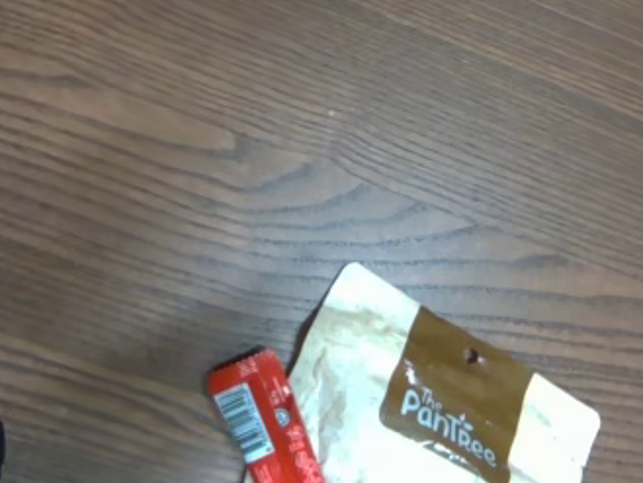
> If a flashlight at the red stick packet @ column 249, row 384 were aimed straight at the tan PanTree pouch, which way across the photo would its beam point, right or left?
right
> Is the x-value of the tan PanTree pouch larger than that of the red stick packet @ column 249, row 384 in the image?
yes
